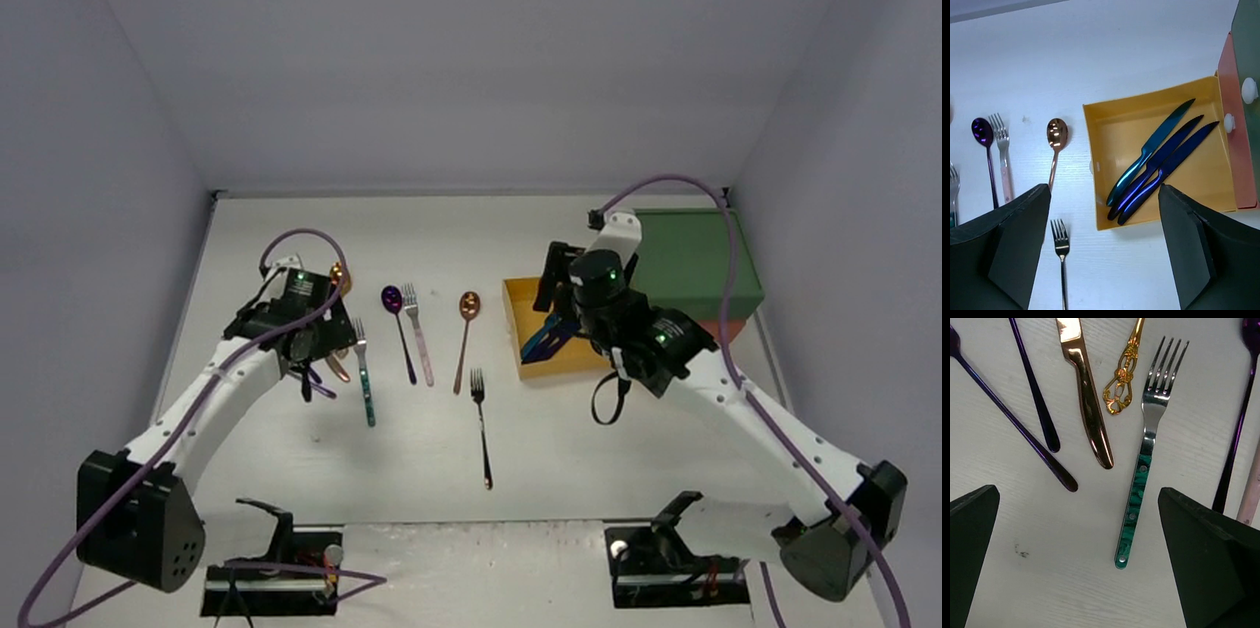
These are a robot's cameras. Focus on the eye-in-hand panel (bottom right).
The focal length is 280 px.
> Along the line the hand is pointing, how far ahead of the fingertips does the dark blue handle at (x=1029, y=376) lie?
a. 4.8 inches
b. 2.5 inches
a
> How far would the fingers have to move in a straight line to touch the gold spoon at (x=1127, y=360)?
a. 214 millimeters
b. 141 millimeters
b
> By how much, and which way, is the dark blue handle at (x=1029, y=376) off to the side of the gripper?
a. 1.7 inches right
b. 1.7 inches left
b
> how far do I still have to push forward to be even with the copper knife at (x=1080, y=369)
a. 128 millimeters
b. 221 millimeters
a
